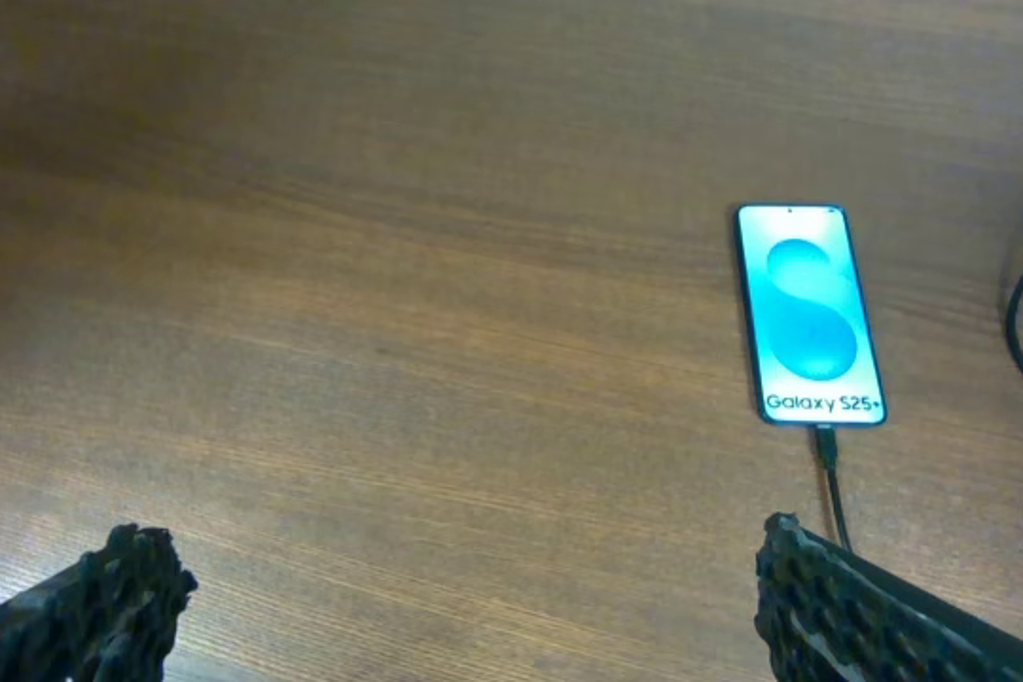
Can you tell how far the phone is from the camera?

The range from the camera to the phone is 40.0 centimetres.

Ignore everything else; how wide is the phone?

The width across the phone works out to 7.9 centimetres.

